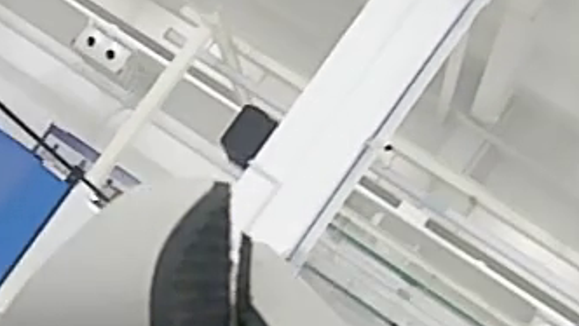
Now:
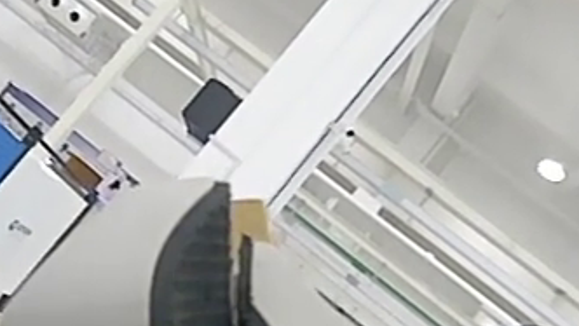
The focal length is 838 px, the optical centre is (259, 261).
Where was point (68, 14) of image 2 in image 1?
[104, 53]
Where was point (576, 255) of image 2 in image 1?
out of view
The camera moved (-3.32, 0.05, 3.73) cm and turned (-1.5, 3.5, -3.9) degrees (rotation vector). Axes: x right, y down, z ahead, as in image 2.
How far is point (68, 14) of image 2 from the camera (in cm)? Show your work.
Same point in image 1: (104, 53)
Lens distortion: small
Corrected for the turn = (104, 53) rotated by (1.5, -3.5, 3.9) degrees = (65, 15)
Shift in x = 65 - 68 = -3 px, too small to triangulate
Depth ~ 737.5 cm
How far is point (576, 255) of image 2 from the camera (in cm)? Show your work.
Same point in image 1: out of view, so can't triangulate
Depth ~ 754.6 cm
